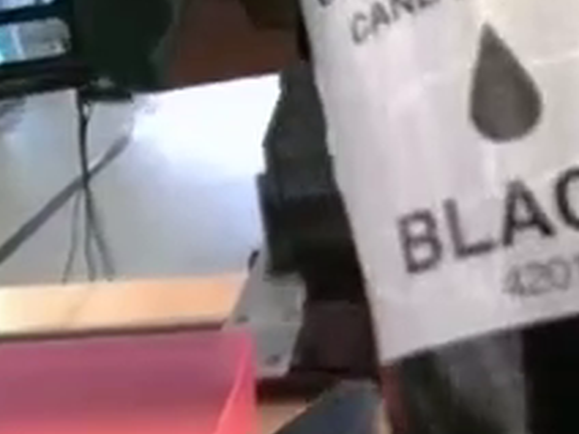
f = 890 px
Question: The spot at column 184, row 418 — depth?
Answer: The camera is 50.2 cm from the spot at column 184, row 418.

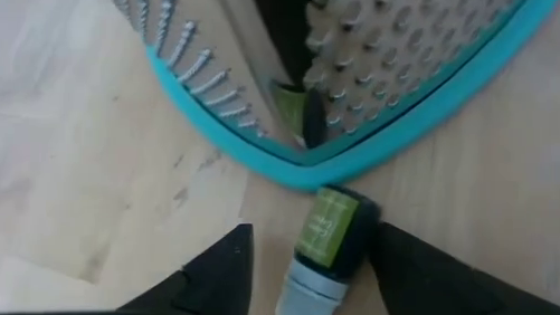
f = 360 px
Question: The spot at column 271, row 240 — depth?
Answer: The camera is 10.0 cm from the spot at column 271, row 240.

